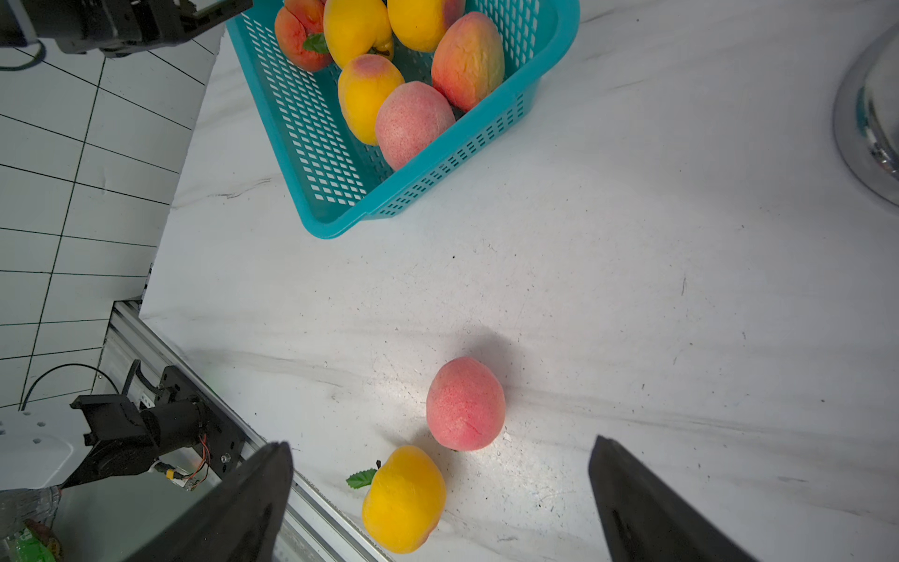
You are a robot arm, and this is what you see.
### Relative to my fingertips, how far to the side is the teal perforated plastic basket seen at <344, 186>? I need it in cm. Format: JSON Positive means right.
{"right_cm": -10.6}

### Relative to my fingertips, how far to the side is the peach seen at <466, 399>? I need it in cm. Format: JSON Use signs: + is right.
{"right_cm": 2.2}

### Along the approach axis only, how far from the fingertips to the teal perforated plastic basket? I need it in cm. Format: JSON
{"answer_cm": 29.2}

